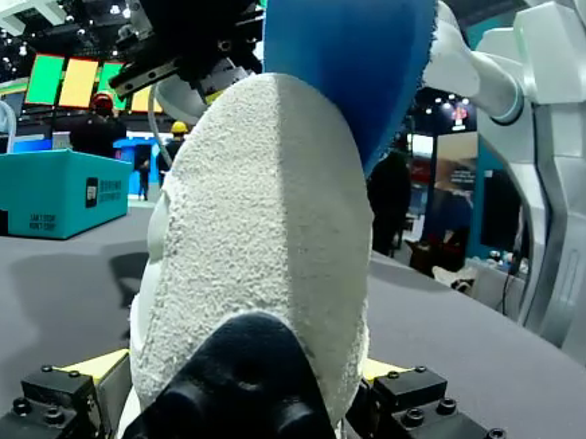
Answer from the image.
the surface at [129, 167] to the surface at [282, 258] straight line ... 0.731 m.
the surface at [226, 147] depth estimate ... 0.069 m.
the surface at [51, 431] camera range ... 0.033 m.
